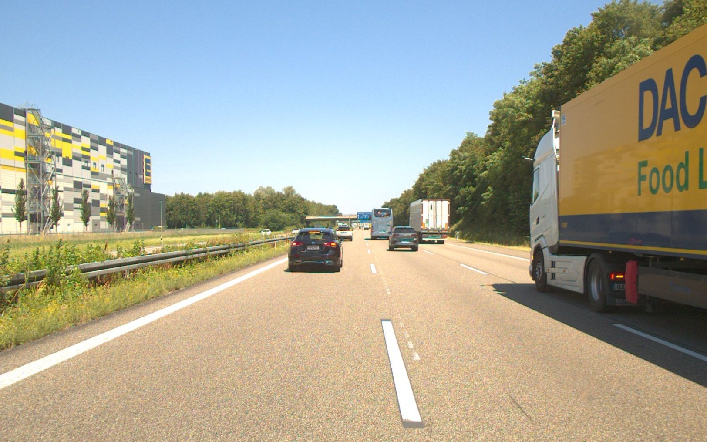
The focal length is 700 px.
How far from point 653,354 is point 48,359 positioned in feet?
23.3

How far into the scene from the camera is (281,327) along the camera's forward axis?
1067 centimetres

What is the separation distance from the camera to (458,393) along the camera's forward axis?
6504 millimetres

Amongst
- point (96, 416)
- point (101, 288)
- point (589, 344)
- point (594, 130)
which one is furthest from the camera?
point (101, 288)

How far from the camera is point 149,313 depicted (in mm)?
12208

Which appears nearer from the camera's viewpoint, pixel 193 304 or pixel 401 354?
pixel 401 354

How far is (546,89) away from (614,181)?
50.0 m

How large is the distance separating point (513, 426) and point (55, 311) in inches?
292

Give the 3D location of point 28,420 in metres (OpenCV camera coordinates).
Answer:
(-2.54, 1.48, 5.54)

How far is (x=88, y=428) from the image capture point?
533 cm

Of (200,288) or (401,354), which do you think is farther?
(200,288)

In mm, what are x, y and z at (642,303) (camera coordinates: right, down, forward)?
(4655, 1266, 11242)

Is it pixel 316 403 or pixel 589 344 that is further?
pixel 589 344

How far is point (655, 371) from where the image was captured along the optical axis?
7431mm

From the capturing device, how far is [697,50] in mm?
9211

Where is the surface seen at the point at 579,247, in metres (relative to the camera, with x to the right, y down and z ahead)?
(4.80, 0.54, 14.86)

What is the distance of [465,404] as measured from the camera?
242 inches

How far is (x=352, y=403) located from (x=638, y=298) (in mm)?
6941

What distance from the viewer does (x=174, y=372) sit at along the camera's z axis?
288 inches

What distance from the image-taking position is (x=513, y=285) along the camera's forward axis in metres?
18.4

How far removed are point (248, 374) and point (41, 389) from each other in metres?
1.95

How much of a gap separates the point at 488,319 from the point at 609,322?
1.92 meters

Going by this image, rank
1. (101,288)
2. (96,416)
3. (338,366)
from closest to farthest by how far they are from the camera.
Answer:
(96,416) < (338,366) < (101,288)
